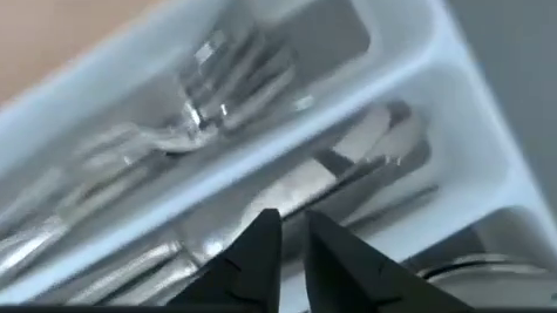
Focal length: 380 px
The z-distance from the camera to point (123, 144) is 16.5 cm.
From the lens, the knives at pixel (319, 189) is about 17.3 cm away.
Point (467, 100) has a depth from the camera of 15.6 cm.
